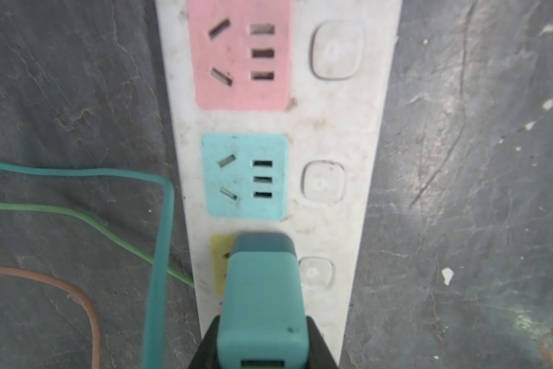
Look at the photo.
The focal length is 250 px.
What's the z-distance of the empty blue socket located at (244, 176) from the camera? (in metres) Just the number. 0.098
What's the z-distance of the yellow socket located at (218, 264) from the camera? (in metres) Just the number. 0.116
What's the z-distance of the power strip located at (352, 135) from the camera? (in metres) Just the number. 0.088
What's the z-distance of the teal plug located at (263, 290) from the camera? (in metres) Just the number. 0.078
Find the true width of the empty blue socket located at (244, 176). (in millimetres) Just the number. 34
